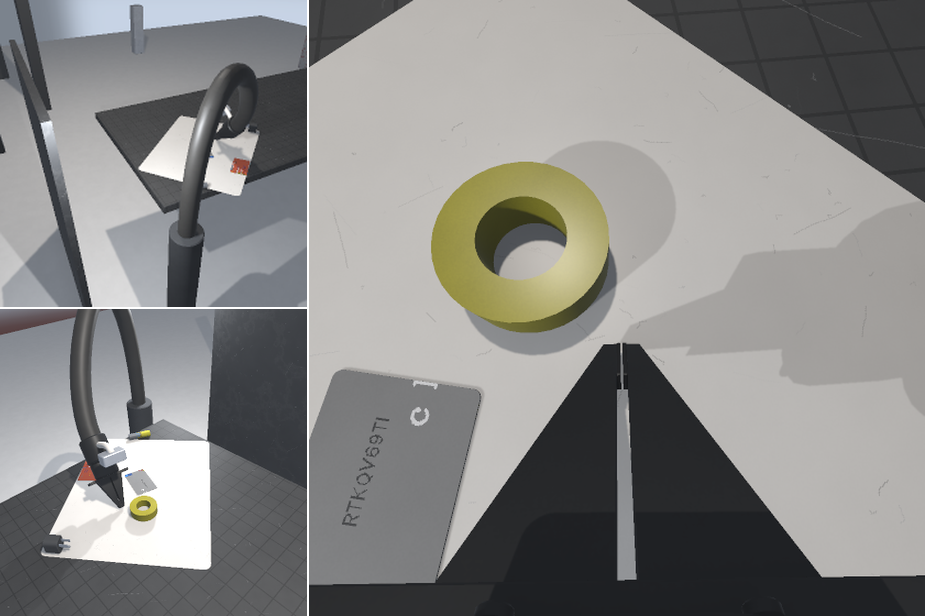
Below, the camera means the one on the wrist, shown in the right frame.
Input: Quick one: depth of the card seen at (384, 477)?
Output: 10.7 cm
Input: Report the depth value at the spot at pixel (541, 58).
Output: 15.6 cm
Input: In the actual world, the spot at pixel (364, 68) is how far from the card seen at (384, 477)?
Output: 18.2 cm
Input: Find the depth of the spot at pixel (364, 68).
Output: 15.1 cm
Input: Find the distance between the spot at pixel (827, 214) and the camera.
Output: 13.9 cm
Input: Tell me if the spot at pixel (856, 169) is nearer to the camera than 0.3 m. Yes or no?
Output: Yes
